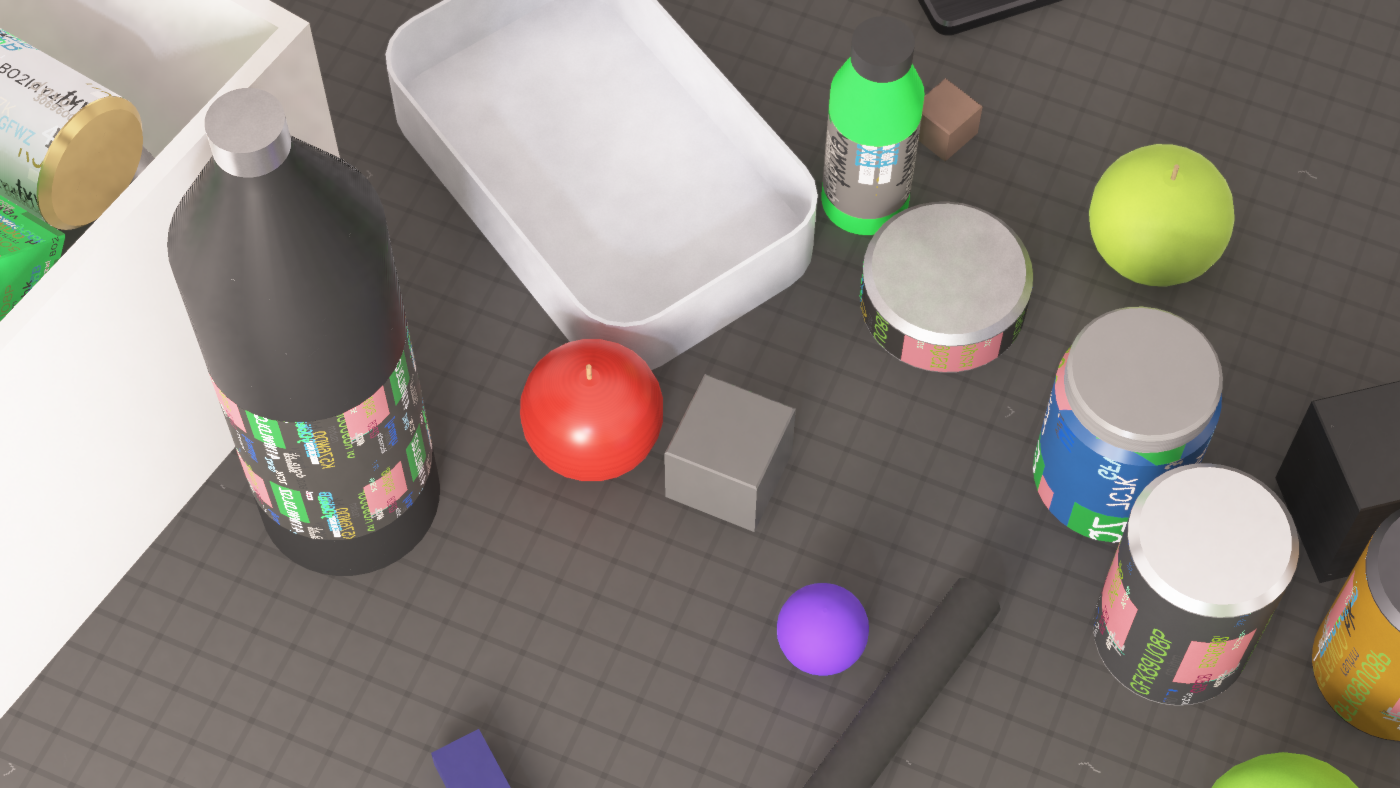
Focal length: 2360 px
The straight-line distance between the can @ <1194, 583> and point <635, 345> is 305 mm.
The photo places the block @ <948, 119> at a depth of 1230 mm.
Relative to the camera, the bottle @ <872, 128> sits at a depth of 1144 mm.
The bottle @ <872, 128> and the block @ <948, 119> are 98 mm apart.
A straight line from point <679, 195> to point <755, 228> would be 45 mm long.
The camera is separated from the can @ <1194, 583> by 1009 mm.
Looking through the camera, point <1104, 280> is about 1213 mm away.
